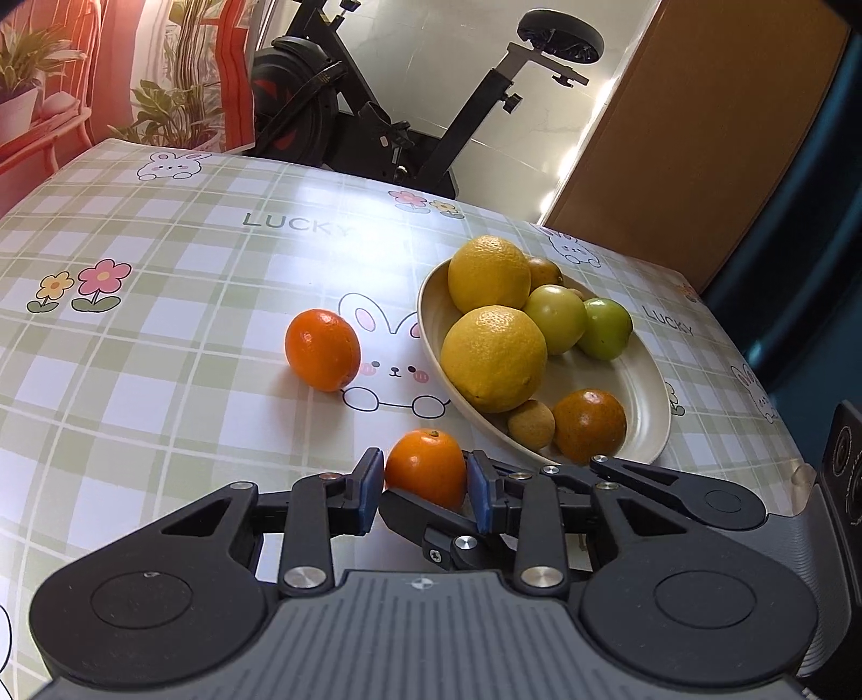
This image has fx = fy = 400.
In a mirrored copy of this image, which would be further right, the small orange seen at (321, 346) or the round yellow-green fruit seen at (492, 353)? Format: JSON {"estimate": "the small orange"}
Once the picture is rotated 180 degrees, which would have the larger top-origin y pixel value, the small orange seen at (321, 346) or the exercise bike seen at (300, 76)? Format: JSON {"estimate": "the exercise bike"}
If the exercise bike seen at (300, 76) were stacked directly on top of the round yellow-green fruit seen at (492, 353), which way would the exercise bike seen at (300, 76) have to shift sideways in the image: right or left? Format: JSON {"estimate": "right"}
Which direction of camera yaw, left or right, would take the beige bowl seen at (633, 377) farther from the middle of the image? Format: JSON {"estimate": "left"}
